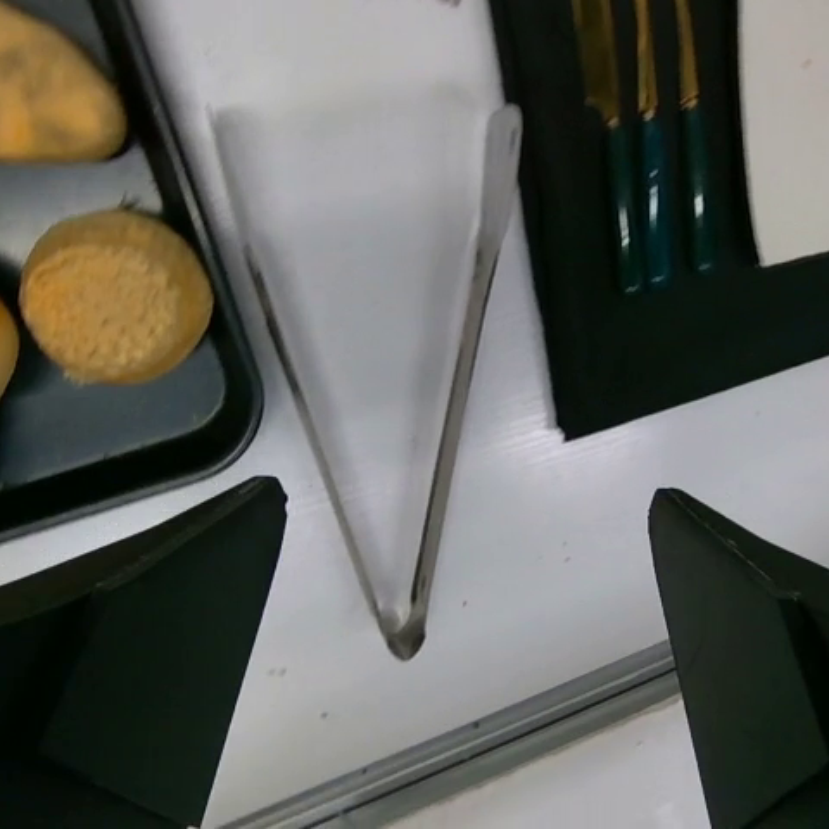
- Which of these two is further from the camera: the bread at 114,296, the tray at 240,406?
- I think the tray.
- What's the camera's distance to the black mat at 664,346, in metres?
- Estimated at 0.363 m.
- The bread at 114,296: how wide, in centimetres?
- I'd say 6.5 cm.
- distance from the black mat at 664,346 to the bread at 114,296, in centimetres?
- Looks like 25.8 cm.
